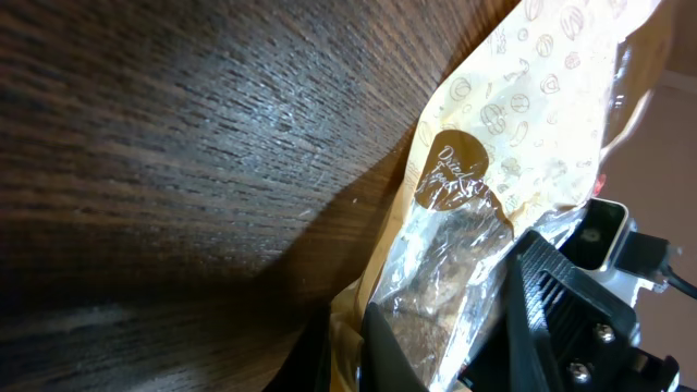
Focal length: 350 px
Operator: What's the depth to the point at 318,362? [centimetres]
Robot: 6.6 cm.
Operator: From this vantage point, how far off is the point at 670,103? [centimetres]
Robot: 69.2 cm.
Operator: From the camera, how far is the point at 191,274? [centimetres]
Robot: 5.9 cm.
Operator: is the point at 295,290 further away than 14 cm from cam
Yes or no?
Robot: No.
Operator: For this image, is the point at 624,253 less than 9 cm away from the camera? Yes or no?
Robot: No.
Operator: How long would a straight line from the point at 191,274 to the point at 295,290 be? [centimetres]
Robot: 3.3 cm.
